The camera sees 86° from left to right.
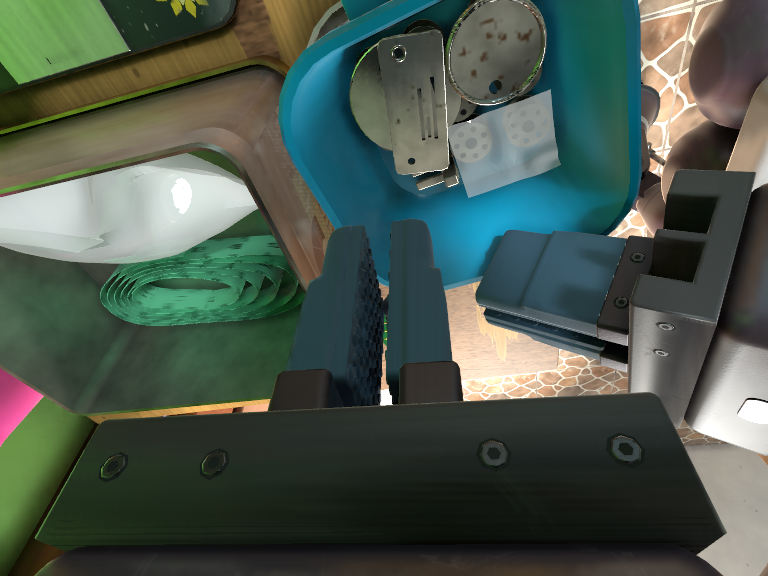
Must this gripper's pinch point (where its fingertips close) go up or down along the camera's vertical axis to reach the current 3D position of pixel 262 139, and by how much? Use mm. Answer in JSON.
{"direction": "up", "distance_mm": 52}

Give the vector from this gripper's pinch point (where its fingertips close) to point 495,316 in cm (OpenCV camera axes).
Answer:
(5.0, 1.9, 5.8)

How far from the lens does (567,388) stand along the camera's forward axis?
1.757 meters

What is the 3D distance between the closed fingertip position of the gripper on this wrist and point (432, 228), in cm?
10.1

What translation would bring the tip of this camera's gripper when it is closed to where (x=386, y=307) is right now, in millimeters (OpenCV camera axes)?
(0, 12, 6)

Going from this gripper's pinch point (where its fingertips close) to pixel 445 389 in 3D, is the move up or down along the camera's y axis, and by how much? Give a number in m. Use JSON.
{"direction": "down", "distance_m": 0.024}

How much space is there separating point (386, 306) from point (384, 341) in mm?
26

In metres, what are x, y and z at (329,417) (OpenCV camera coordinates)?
(-0.009, 0.021, 0.068)

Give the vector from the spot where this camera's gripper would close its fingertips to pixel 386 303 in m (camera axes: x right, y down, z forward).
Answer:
(0.000, 0.011, 0.006)

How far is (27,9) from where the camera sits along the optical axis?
177 mm

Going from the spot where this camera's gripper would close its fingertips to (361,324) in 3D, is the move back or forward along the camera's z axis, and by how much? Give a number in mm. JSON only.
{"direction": "back", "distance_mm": 32}

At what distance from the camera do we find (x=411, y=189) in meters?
0.235

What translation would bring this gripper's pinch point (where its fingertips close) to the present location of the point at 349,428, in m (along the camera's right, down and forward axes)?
(-0.007, 0.028, -0.065)

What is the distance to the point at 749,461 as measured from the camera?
6.464ft

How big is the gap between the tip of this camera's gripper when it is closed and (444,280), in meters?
0.077

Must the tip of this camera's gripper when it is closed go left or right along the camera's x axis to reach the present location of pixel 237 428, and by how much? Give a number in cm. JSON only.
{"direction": "left", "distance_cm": 2.6}

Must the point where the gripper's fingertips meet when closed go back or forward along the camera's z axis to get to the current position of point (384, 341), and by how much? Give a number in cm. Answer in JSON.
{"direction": "forward", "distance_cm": 2.8}

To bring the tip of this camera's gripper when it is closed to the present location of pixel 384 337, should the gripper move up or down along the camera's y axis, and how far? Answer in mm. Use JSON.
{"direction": "down", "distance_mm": 25}
